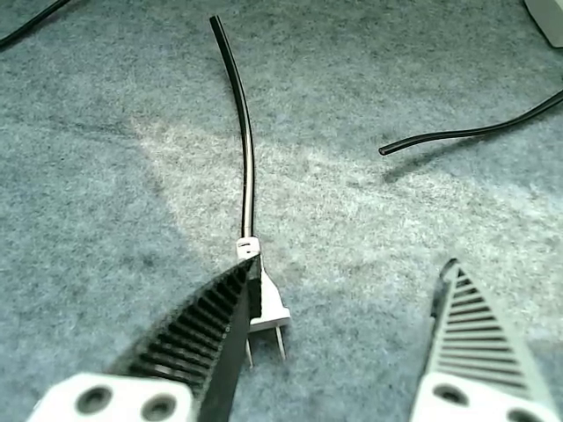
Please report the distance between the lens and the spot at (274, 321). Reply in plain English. The spot at (274, 321) sits about 15.1 centimetres away.
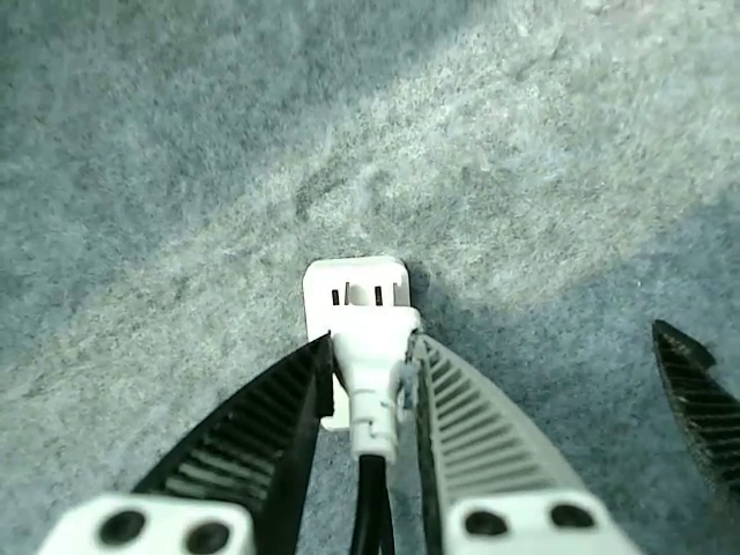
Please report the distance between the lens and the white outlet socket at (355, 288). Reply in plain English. The white outlet socket at (355, 288) sits about 15.2 centimetres away.
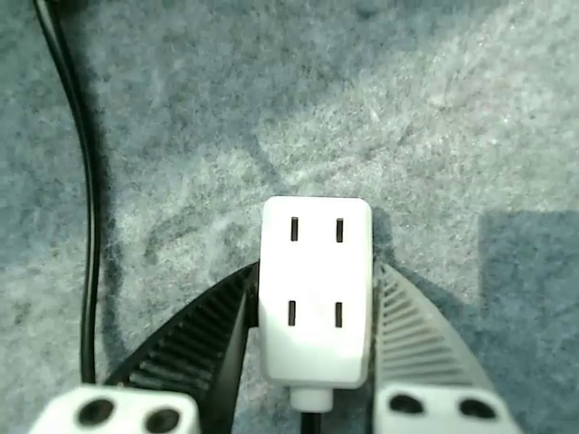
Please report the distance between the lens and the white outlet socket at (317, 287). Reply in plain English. The white outlet socket at (317, 287) sits about 11.0 centimetres away.
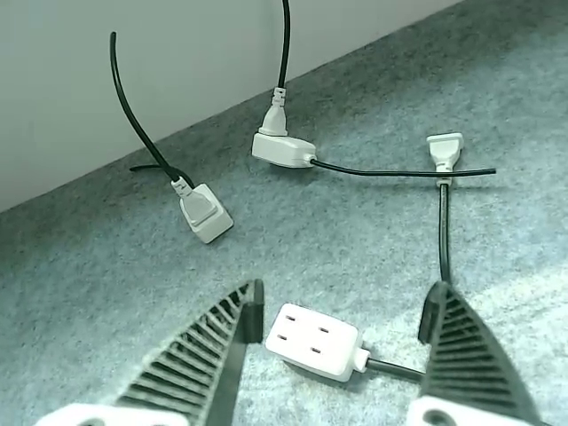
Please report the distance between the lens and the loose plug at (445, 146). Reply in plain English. The loose plug at (445, 146) sits about 27.1 centimetres away.
